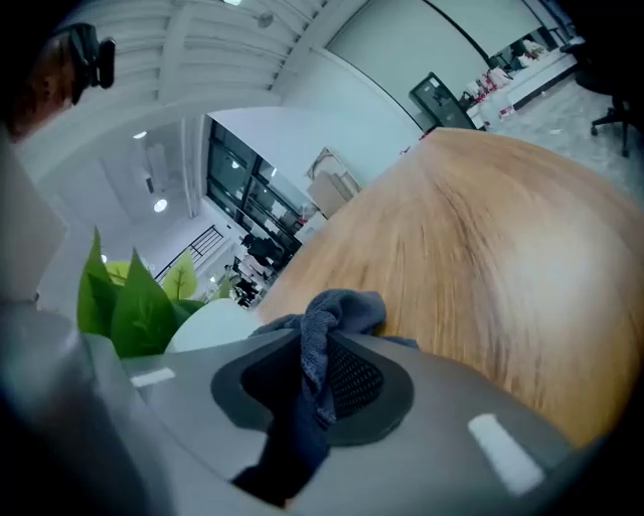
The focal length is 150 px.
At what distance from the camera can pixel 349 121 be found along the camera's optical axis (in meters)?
1.984

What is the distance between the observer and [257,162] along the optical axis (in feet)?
11.729

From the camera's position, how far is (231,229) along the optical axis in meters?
5.809

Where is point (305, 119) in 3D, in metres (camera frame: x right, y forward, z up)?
(-0.245, 2.204, 2.433)

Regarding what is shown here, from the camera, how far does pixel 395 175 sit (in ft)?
1.365

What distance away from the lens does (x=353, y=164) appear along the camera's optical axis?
245.5cm

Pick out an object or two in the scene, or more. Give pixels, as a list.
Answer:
- flower pot (212, 321)
- grey cloth (332, 313)

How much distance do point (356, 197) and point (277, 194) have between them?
3918 mm

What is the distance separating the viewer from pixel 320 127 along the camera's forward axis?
87.53 inches

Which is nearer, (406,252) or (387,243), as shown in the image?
(406,252)

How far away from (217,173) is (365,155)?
5.126 m

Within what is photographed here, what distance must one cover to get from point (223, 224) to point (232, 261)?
2.483 metres

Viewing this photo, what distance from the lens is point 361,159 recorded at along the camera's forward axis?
7.681 feet

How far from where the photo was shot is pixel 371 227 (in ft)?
0.989

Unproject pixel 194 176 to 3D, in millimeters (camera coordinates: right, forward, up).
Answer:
(-4604, 4338, 2875)

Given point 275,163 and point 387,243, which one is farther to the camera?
point 275,163

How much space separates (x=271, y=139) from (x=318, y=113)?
119.1 centimetres

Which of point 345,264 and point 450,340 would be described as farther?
point 345,264
